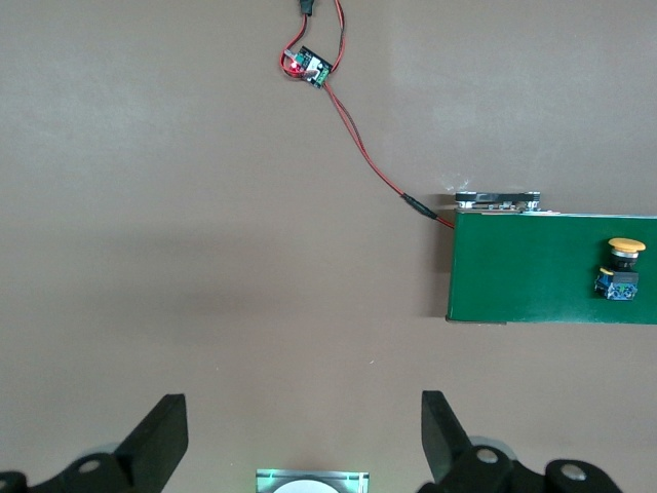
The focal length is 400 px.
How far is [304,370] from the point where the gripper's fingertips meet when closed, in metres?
0.498

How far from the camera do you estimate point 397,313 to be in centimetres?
62.0

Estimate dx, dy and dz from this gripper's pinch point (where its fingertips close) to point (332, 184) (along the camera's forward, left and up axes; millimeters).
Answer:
(414, -11, 159)

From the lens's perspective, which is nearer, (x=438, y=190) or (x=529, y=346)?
(x=438, y=190)

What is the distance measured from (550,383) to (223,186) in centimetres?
60.5

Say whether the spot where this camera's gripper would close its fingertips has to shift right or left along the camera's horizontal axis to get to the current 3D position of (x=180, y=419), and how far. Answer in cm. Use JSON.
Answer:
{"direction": "left", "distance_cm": 4.6}

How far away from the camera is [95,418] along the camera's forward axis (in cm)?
66.8

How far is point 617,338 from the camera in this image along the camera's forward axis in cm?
62.4

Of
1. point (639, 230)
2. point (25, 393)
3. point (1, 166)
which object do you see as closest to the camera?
point (639, 230)

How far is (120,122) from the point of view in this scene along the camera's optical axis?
562 millimetres

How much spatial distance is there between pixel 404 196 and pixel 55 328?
58.8 cm

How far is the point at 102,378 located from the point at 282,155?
1.547ft

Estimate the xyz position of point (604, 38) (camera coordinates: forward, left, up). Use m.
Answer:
(0.530, -0.366, 0.285)

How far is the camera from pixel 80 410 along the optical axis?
2.181ft

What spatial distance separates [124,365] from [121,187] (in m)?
0.289

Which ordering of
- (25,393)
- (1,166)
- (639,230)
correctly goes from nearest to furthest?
(639,230) → (1,166) → (25,393)

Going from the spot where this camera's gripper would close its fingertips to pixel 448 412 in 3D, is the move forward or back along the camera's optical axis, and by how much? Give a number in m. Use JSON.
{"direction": "back", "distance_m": 0.034}

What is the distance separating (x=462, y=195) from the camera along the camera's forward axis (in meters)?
0.516

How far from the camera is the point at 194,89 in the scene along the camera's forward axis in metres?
0.551

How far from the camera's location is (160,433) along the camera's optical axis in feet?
0.416

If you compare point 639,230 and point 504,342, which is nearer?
point 639,230

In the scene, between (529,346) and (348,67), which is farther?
(529,346)

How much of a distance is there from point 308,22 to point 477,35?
22.9 cm

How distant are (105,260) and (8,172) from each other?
0.184 m

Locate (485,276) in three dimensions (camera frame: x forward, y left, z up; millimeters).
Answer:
(532, -206, -34)

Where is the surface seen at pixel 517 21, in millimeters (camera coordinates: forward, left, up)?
(527, -249, 307)

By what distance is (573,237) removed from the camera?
51.9 cm
